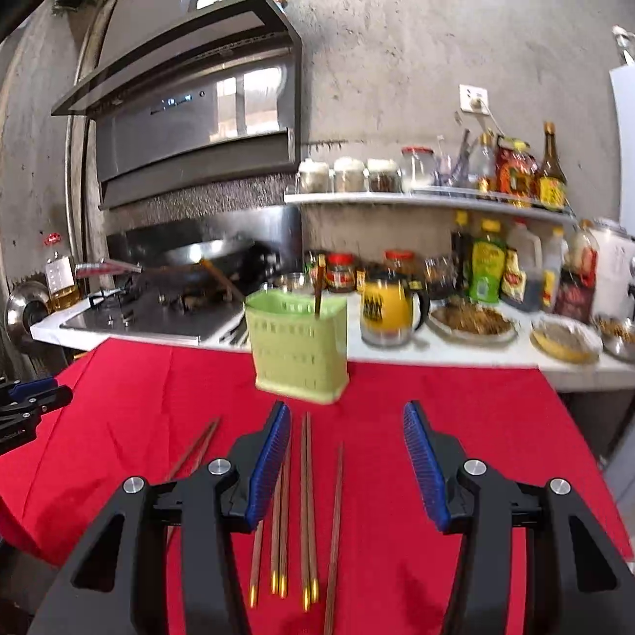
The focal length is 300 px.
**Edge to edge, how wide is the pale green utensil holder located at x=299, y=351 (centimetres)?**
The pale green utensil holder located at x=299, y=351: about 14.0 cm.

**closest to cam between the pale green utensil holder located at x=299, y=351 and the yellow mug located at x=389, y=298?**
The nearer one is the pale green utensil holder.

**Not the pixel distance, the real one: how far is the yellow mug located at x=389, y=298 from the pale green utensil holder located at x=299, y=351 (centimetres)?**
About 20.5 cm, straight-line.

